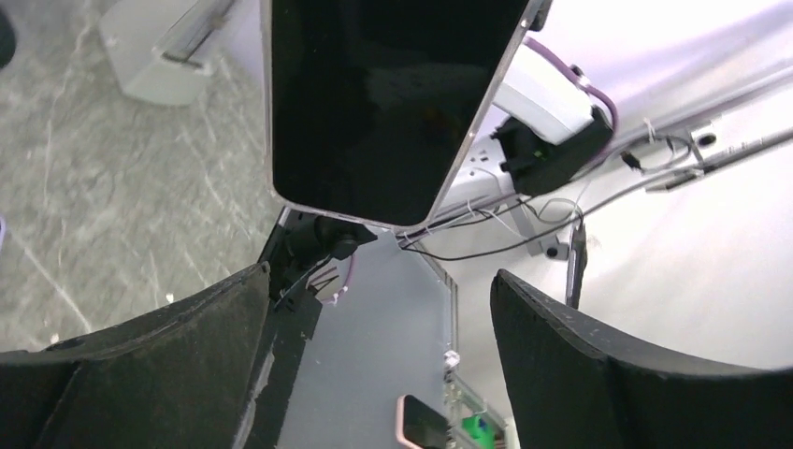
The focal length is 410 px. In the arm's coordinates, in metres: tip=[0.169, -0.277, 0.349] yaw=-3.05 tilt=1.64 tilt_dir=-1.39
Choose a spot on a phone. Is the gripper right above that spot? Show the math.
Phone: at (386, 69)
Spot straight below the gripper: (22, 448)
Error right in the picture ≈ -0.047 m (measured parallel to the ground, though from here the point appears right of the landing spot)
Error up in the picture ≈ 0.034 m
Picture right, in the arm's axes = (cos(yaw), sin(yaw)) = (cos(-3.05), sin(-3.05)) = (-0.996, -0.091)
Picture up, in the arm's axes = (-sin(yaw), cos(yaw)) = (0.091, -0.996)
Move = error right * picture right + error up * picture up = -0.047 * (-0.996, -0.091) + 0.034 * (0.091, -0.996) = (0.050, -0.030) m
New position = tip + move = (0.169, -0.277) + (0.050, -0.030) = (0.219, -0.307) m
Distance to move = sqrt(0.050^2 + (-0.030)^2) = 0.058 m
Lined up (within 0.02 m)? 0.058 >= 0.02, so no
